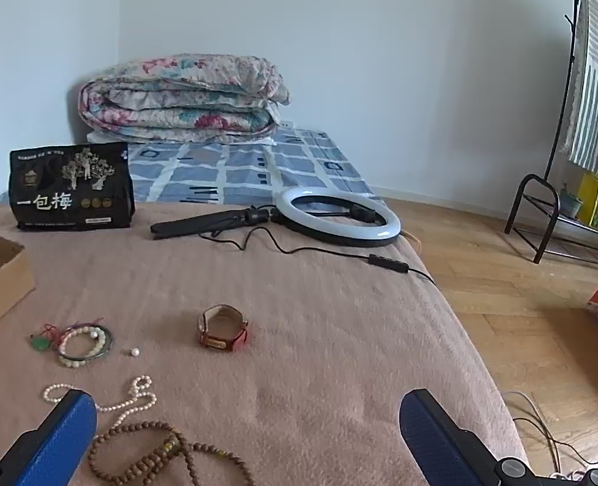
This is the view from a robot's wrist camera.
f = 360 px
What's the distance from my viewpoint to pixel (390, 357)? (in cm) The camera is separated from pixel (390, 357) by 39.0 centimetres.
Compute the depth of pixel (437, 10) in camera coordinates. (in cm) From where the picture was taken, pixel (437, 10) is about 145.1 centimetres away.
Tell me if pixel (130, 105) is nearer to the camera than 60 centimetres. No.
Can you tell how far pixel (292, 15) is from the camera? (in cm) Pixel (292, 15) lies at roughly 142.8 centimetres from the camera.
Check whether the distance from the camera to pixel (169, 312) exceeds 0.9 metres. No.
